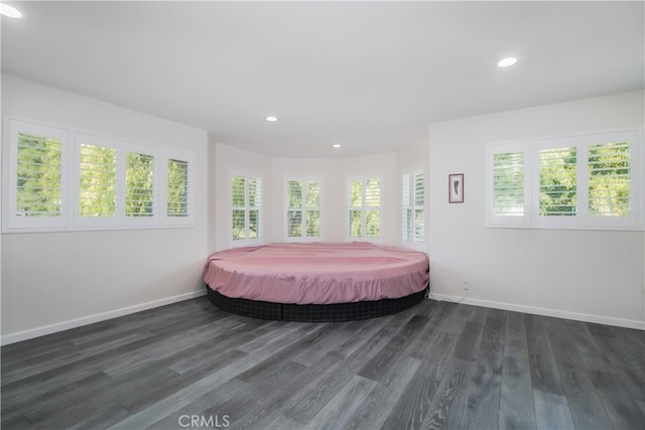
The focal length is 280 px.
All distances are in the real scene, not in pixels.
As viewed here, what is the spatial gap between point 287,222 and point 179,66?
3935mm

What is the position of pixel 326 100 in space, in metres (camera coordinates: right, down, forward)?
(0.04, -1.24, 3.02)

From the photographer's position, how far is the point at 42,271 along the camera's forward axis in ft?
8.83

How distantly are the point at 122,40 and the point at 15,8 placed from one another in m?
0.53

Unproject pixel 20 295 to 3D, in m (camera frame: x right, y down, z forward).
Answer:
(-2.77, 0.74, 2.56)

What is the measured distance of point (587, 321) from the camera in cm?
305

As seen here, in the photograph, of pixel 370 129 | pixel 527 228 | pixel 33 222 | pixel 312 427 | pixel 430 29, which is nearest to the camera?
pixel 312 427

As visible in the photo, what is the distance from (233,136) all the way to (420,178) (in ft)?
10.2

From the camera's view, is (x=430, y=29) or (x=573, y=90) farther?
(x=573, y=90)

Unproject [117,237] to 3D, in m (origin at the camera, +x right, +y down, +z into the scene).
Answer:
(-2.35, 0.25, 3.21)

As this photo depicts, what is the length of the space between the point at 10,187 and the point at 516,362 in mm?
4567

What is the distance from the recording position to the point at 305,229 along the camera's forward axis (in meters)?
6.11

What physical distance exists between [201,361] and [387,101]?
3059 millimetres

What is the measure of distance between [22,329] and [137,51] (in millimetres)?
2706

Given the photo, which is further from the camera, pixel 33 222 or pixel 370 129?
pixel 370 129

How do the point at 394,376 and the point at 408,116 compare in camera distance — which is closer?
the point at 394,376

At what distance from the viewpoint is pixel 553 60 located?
2271 mm

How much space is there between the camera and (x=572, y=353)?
93.3 inches

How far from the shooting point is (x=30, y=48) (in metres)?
2.12

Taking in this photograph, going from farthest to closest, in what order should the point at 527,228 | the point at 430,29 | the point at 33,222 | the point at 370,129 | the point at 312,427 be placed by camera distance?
the point at 370,129
the point at 527,228
the point at 33,222
the point at 430,29
the point at 312,427

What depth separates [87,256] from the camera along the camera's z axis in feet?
9.79

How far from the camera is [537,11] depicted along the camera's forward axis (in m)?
1.73

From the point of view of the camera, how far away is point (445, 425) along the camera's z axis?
156cm
